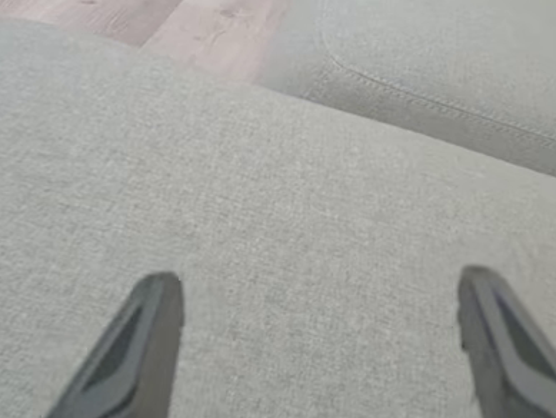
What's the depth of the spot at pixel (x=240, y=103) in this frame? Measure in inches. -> 16.7 inches
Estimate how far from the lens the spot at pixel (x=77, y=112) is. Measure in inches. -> 14.1 inches
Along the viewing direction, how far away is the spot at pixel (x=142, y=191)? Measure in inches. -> 12.2 inches
